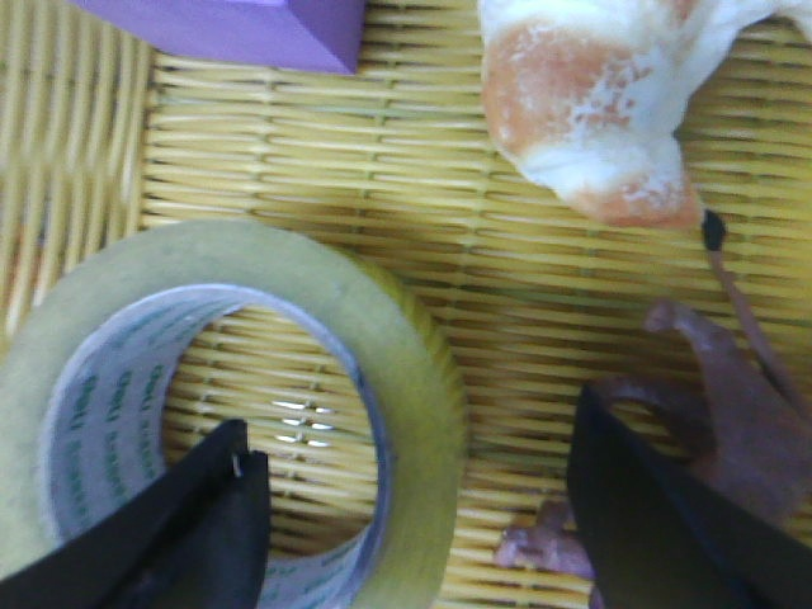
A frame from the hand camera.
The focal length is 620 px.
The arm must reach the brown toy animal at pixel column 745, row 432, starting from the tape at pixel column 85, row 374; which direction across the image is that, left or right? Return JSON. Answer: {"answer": "right"}
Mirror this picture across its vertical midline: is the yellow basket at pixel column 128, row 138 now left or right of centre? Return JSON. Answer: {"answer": "right"}
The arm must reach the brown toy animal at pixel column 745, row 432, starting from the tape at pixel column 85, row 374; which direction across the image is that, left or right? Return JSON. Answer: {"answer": "right"}
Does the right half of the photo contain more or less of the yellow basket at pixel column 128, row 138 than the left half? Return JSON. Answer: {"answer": "less"}
